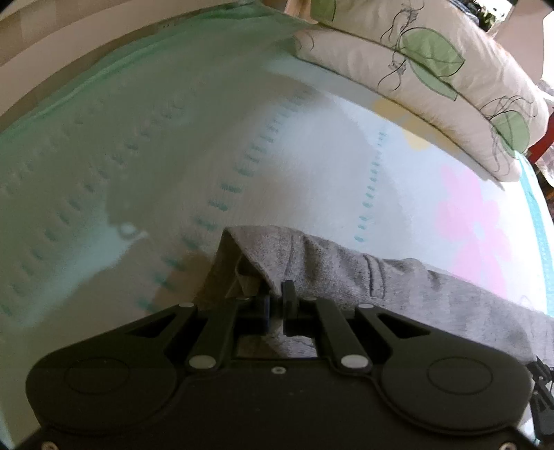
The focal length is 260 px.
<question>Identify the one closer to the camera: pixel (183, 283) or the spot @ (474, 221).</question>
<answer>Pixel (183, 283)</answer>
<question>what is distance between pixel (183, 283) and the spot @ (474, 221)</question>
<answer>459 millimetres</answer>
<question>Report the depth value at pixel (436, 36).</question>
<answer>323 millimetres</answer>
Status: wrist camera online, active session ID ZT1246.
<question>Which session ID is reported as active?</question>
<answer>The active session ID is ZT1246.</answer>
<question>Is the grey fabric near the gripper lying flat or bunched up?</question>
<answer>Bunched up</answer>
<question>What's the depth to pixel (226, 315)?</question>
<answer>83 millimetres</answer>
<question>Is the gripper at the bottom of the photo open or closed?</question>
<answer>The gripper appears to be closed.</answer>
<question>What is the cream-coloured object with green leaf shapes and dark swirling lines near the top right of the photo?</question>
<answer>A pillow or cushion</answer>
